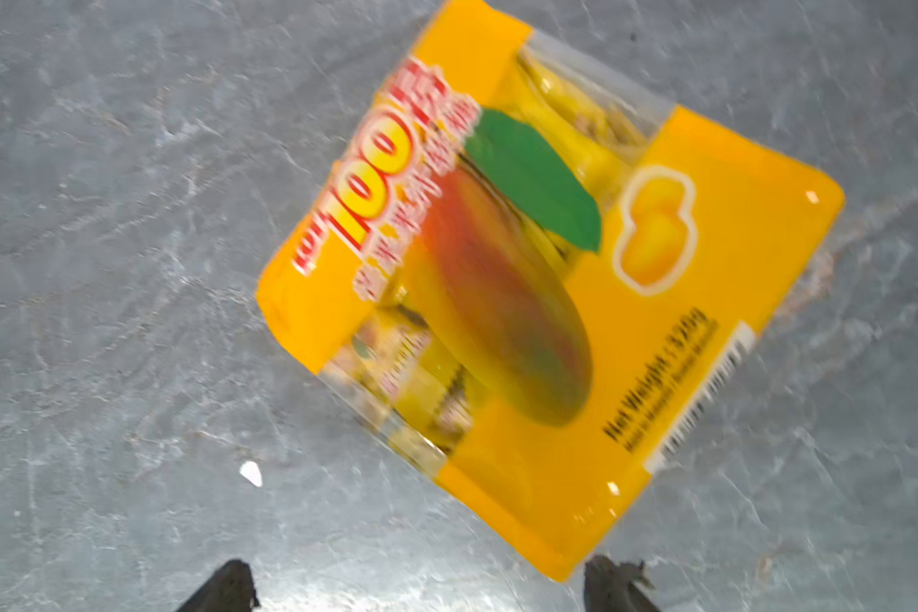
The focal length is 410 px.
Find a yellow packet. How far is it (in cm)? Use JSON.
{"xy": [538, 266], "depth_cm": 12.7}
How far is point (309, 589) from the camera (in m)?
0.190
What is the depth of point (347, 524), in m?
0.191
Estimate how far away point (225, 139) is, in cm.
21.3
